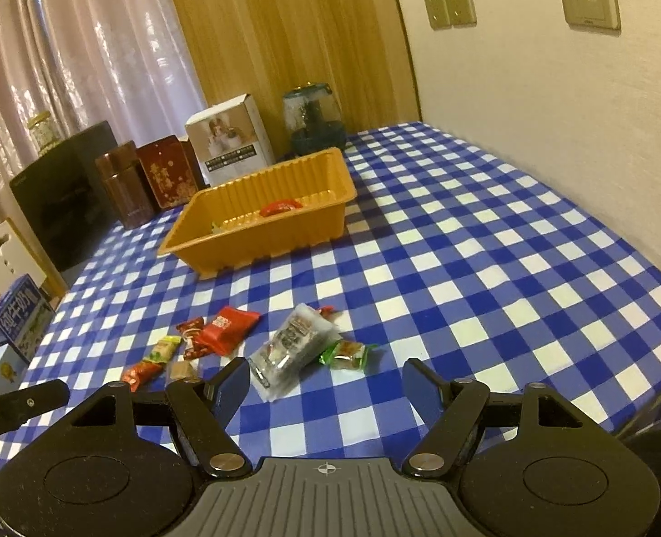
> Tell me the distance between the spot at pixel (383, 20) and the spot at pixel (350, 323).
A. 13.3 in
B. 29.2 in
B
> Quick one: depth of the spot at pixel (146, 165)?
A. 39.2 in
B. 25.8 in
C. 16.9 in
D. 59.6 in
B
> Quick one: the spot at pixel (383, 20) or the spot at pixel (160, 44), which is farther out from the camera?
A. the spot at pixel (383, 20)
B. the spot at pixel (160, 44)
B
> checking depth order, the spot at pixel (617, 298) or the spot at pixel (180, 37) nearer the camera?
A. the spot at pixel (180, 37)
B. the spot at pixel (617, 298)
B
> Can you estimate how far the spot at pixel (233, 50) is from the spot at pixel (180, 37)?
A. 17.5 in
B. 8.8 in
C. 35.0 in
C
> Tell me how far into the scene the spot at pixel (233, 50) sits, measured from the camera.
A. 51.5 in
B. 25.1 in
B
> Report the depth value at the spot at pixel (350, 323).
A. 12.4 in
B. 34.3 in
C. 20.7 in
A
